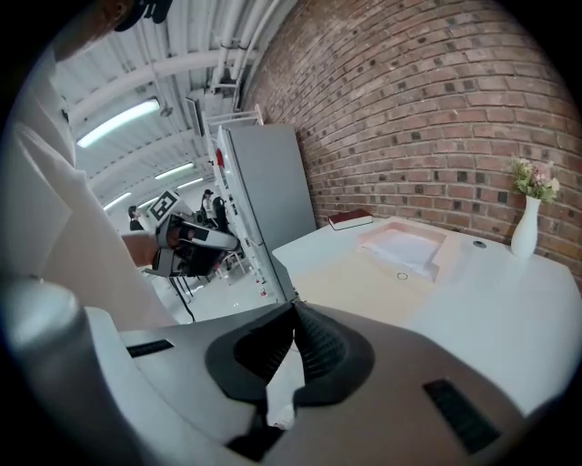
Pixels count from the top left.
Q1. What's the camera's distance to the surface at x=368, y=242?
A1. Somewhere near 545 millimetres.

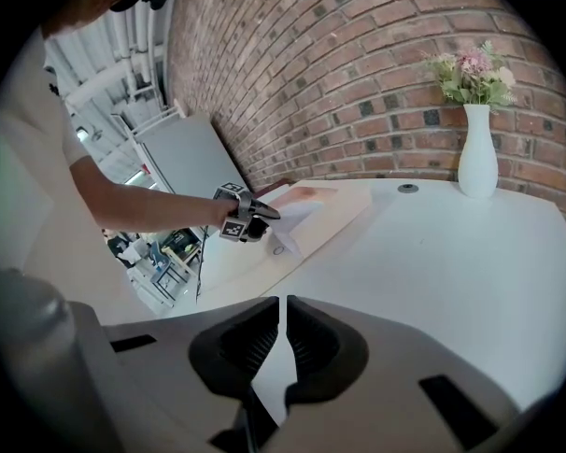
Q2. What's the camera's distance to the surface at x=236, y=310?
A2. Somewhere near 78 millimetres.

